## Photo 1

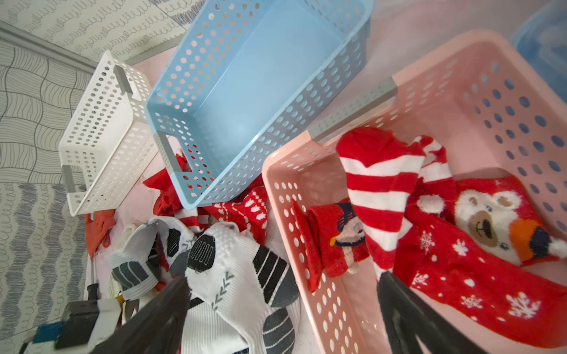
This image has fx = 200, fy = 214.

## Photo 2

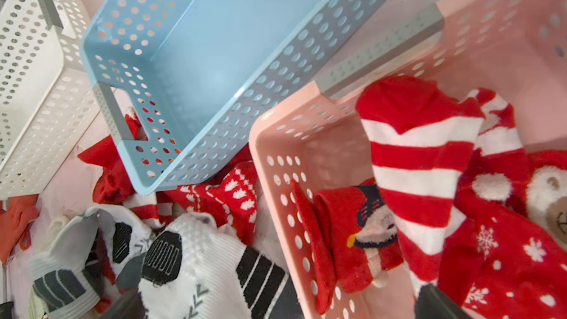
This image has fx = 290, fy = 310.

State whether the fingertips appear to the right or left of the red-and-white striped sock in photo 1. left
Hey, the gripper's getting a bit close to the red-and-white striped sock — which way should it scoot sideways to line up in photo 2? right
